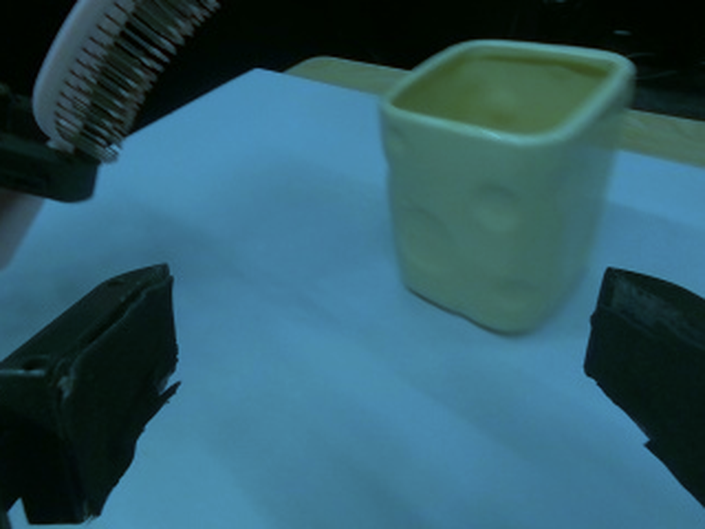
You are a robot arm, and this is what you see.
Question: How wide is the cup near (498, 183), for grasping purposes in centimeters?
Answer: Something like 10.2 cm.

